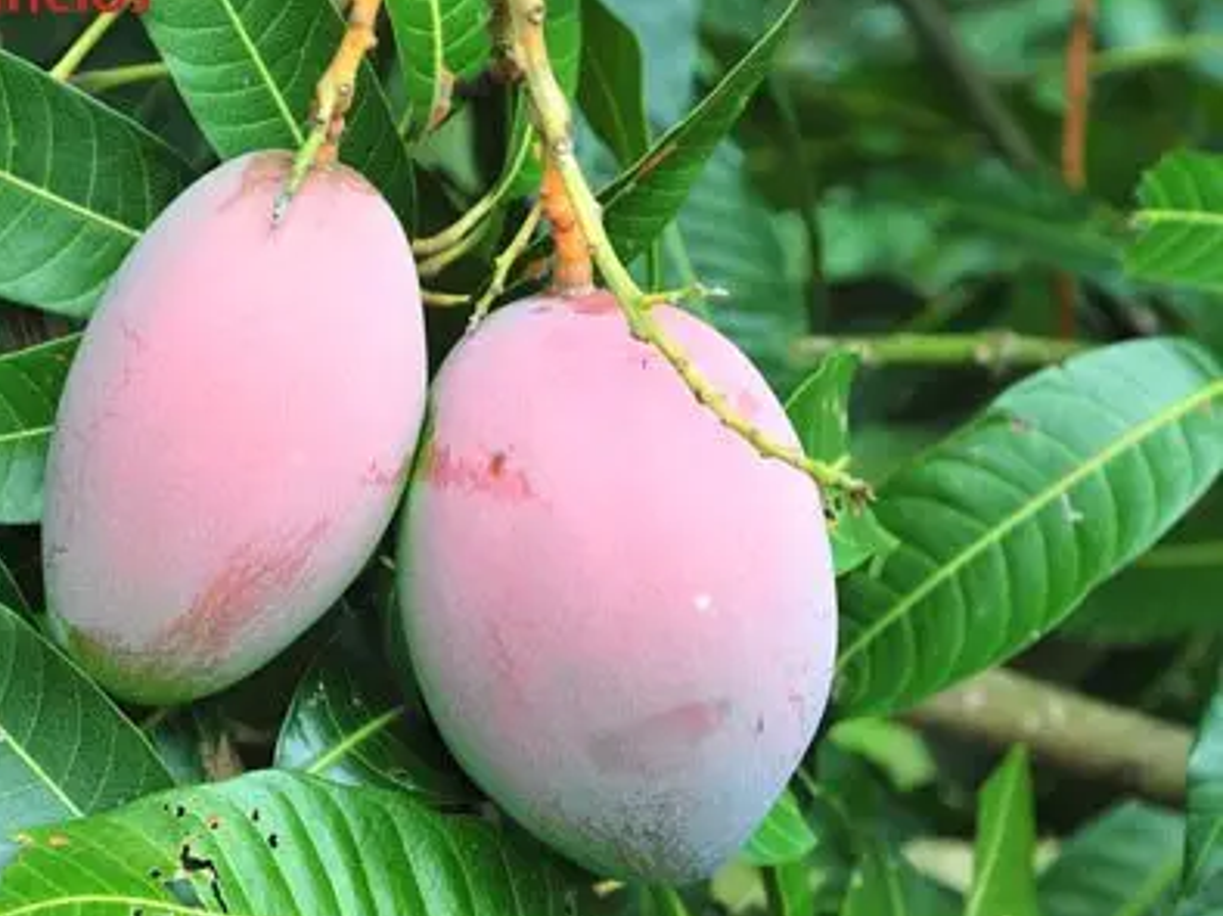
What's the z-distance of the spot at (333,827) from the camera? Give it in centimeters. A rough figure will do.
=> 69 centimeters or so.
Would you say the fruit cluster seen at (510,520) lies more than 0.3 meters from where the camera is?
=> yes
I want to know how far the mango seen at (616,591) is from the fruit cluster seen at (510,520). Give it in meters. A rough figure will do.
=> Just about 0.03 meters.
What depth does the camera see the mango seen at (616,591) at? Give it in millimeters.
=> 659 millimeters.
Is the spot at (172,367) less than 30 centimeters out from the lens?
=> no
